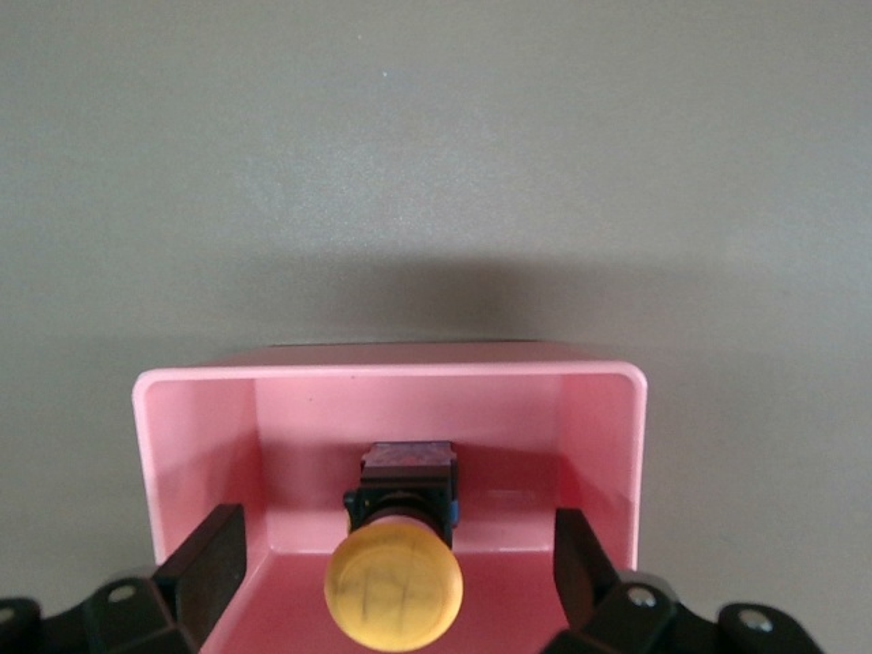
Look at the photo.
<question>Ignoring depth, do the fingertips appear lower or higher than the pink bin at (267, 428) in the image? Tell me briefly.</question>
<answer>The fingertips are lower in the image.</answer>
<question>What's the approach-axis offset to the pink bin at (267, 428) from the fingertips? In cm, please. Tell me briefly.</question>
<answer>About 5.7 cm along the axis.</answer>
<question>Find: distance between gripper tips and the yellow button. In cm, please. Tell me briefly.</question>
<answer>Close to 2.6 cm.</answer>
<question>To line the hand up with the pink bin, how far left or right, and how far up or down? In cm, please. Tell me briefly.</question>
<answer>Correction is 6.0 cm to the left and 1.2 cm up.</answer>
